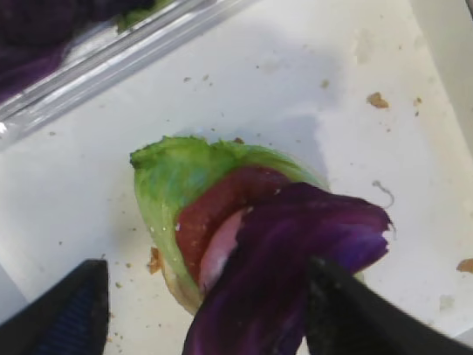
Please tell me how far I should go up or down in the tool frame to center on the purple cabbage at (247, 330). Should be 1.3in down.
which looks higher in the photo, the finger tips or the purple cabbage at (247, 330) In the photo, the finger tips appear higher than the purple cabbage at (247, 330).
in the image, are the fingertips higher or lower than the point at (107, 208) The fingertips are lower in the image.
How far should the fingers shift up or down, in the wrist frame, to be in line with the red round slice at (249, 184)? 0.2in up relative to the gripper axis.
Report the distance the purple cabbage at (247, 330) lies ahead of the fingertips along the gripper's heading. 0.9in forward.
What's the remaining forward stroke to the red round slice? That'd be 2.7in.
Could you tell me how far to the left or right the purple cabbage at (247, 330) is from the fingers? Roughly 0.6in right.
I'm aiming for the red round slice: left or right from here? I'm going with right.
